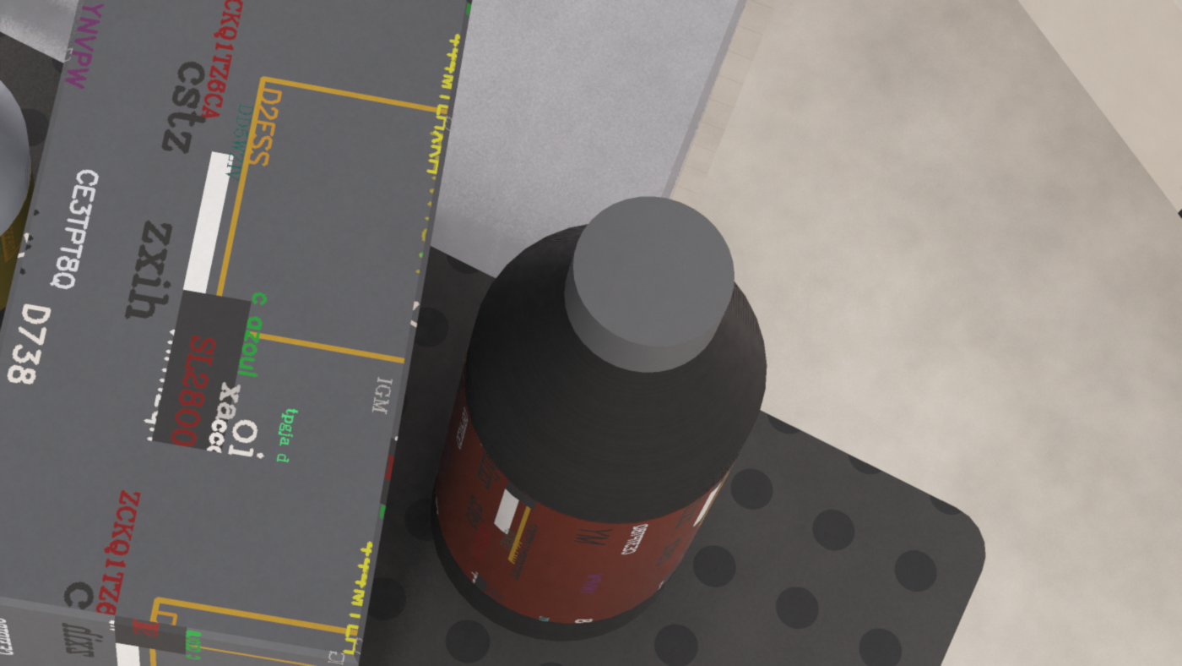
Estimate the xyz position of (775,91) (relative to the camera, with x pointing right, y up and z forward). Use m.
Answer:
(0.111, 0.144, 1.642)

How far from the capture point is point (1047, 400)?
1.589 meters

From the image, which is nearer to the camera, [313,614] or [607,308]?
[313,614]

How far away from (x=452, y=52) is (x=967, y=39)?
1.341 meters

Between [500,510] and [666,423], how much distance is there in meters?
0.055

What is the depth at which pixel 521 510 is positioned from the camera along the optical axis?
553mm

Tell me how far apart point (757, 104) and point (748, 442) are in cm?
100.4

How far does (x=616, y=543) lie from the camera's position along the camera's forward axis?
55.7 cm

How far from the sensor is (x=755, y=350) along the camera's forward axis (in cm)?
54.1

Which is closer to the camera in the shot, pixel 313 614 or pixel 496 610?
pixel 313 614

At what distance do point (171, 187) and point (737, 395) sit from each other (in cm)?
20.2

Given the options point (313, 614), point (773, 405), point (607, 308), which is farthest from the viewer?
point (773, 405)

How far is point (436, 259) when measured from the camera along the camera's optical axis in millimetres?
655

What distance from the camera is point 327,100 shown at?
1.176 ft

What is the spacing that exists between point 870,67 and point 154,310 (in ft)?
4.399

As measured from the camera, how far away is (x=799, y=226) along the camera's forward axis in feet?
5.282

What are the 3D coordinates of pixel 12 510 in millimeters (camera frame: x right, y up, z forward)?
(-70, -21, 332)

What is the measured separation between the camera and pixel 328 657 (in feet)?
1.086

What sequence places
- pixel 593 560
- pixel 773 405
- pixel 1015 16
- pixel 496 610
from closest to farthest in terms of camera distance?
1. pixel 593 560
2. pixel 496 610
3. pixel 773 405
4. pixel 1015 16

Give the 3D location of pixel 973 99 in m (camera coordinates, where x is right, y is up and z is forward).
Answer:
(0.231, 0.141, 1.658)

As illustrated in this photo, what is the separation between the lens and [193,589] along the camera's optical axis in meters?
0.331

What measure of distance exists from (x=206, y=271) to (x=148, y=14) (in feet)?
0.123

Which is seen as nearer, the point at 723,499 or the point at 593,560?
the point at 593,560
